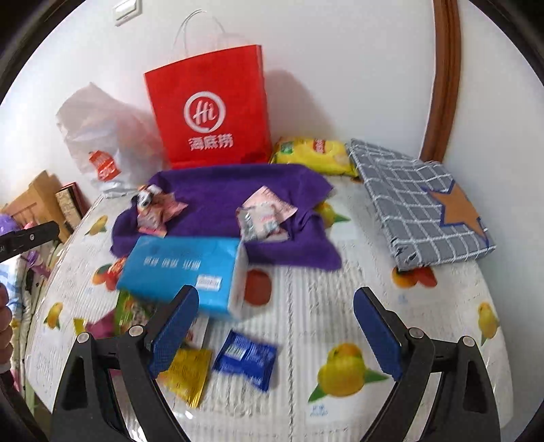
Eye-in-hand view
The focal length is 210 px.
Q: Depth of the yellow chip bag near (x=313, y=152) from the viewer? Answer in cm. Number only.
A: 41.7
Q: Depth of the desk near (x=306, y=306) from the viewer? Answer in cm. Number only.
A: 23.7
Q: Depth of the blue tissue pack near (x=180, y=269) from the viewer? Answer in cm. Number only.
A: 20.8
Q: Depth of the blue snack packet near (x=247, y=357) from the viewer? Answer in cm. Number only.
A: 18.3
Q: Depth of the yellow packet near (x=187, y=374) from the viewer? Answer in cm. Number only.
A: 15.9
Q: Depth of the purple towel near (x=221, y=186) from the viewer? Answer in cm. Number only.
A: 41.0
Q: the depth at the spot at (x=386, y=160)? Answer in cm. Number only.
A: 42.9
